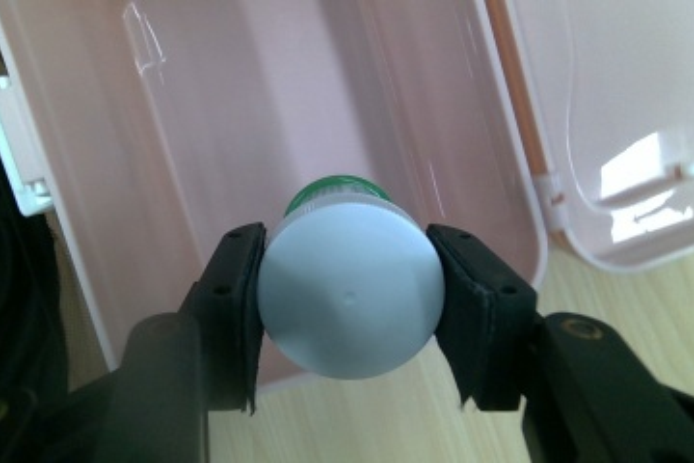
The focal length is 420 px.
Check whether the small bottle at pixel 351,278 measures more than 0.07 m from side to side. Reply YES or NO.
NO
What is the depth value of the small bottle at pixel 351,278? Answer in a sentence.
I'd estimate 0.085 m.
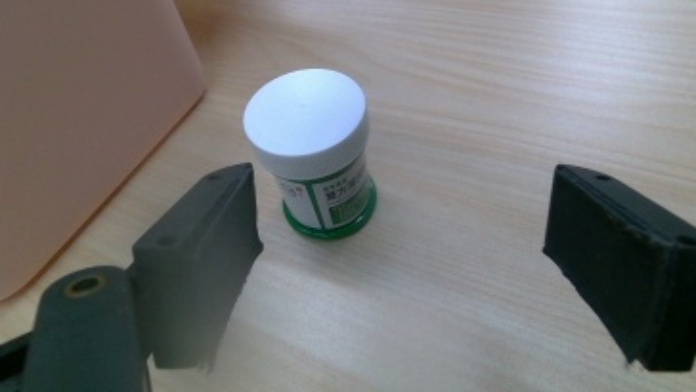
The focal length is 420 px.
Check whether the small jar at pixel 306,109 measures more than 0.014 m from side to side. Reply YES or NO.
YES
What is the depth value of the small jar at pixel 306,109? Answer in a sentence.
I'd estimate 0.134 m.
